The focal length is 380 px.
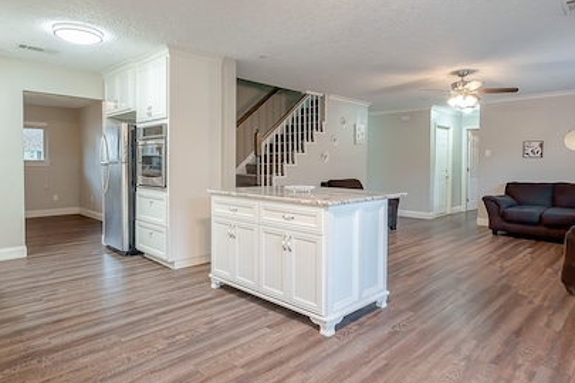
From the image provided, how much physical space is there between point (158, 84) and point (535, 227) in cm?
560

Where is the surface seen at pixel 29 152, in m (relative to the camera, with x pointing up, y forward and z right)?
(0.81, 7.77, -5.22)

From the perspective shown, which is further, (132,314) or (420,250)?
(420,250)

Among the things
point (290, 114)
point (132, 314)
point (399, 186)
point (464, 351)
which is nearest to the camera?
point (464, 351)

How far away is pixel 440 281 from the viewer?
12.5 feet

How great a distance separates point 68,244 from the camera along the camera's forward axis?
5.41 meters

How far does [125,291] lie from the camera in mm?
3530

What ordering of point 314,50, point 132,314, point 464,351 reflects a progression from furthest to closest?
point 314,50 > point 132,314 > point 464,351

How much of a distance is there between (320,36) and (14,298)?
3.57 meters

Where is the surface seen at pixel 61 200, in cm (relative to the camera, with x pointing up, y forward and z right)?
(-17, 819, -478)

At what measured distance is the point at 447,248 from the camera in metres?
5.21

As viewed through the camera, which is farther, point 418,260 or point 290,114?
point 290,114

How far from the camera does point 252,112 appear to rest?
6.55 metres

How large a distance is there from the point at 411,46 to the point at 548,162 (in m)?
4.29

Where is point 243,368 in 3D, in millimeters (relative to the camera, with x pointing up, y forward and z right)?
(-1016, 2265, -251)

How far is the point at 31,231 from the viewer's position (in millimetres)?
6318

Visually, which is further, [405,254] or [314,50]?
[405,254]

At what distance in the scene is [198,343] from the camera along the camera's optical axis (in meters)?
2.55

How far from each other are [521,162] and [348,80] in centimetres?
371

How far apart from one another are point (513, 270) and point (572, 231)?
924 millimetres

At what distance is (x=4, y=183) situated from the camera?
4.53 metres

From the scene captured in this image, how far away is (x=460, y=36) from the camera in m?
3.45

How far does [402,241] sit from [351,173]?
2.15 m
